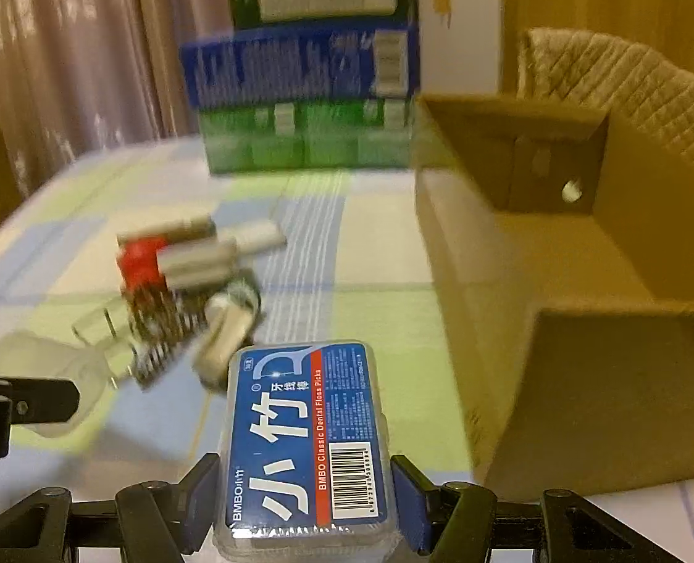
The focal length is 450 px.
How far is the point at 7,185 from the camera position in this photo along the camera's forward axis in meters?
1.071

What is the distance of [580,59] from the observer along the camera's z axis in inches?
24.23

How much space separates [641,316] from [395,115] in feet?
1.459

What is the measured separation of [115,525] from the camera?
0.246 feet

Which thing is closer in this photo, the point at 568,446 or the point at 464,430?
the point at 568,446

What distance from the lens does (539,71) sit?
62.0cm

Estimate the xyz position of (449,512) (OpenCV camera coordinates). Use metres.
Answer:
(0.023, 0.049, 0.090)

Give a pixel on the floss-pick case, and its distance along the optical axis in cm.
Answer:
(307, 452), 12.2 cm

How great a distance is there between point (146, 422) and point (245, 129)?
0.399m

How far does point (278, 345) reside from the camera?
6.16 inches

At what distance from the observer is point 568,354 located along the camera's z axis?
15.1cm

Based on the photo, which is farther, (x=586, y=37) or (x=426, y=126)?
(x=586, y=37)

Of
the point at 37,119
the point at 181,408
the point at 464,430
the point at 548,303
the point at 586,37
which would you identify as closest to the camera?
the point at 548,303

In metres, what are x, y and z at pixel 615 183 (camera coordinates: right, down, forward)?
(0.276, -0.110, 0.415)

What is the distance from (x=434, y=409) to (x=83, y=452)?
225mm

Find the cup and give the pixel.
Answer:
(54, 369)

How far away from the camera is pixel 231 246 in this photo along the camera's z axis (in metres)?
0.345

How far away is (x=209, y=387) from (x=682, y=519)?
31.3 centimetres

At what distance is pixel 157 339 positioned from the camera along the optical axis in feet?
1.065

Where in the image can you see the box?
(615, 322)
